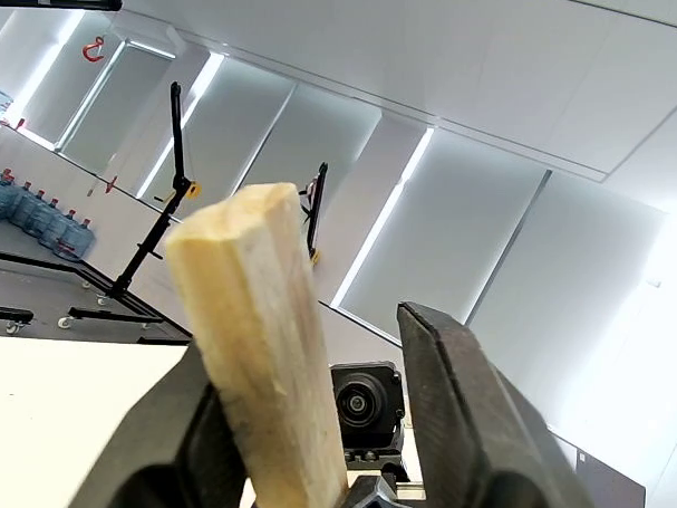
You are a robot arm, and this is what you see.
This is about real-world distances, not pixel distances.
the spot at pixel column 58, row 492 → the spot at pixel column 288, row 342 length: 0.35 metres
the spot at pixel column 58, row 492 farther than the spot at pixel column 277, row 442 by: 0.20 metres
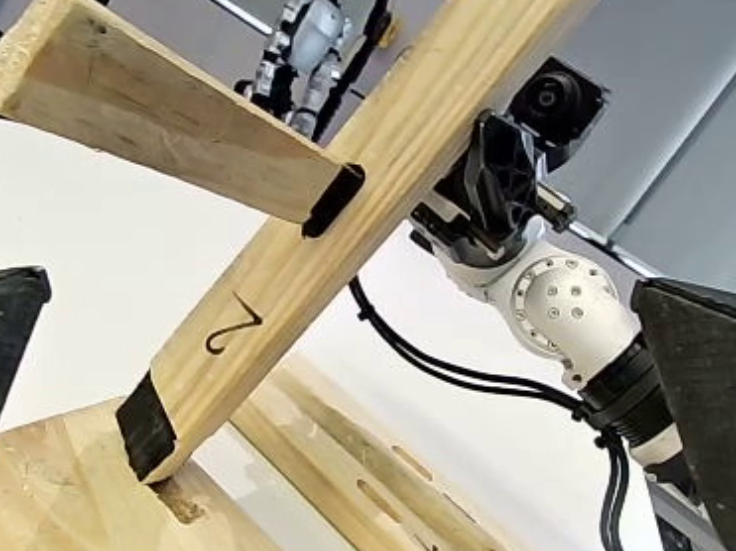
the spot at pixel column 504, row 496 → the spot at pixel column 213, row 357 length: 0.32 metres
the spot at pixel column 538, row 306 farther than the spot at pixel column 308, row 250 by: 0.13 metres
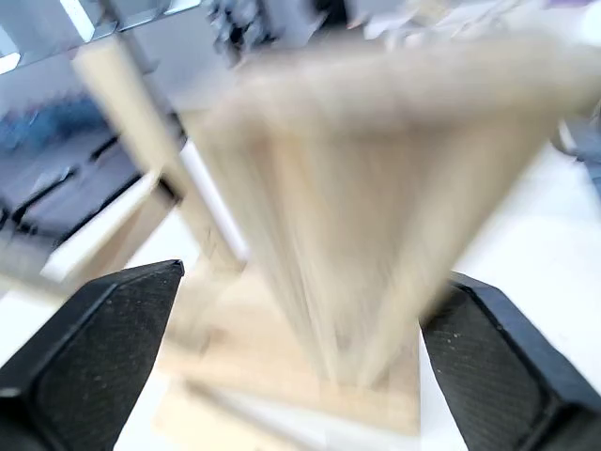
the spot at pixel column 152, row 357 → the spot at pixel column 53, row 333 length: 0.03 metres
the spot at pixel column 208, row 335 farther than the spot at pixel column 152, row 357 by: 0.16 metres
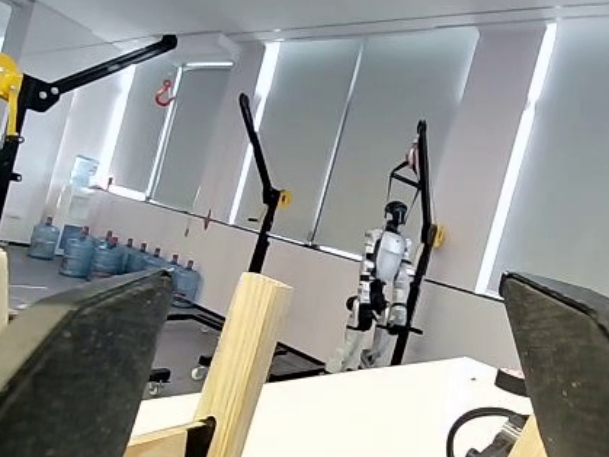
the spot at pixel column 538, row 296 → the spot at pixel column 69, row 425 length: 0.09 metres
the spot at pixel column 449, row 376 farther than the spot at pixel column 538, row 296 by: 0.88 metres
